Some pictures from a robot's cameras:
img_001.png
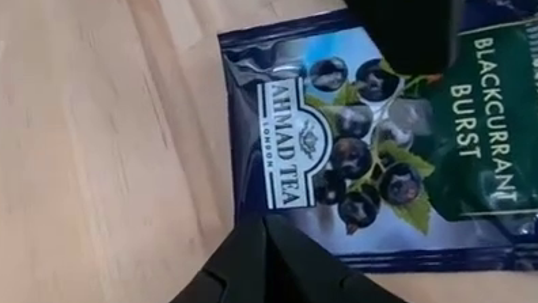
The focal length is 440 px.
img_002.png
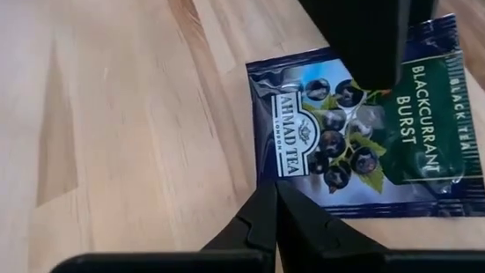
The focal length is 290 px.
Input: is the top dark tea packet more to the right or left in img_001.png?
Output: right
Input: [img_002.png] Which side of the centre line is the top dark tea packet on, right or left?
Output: right
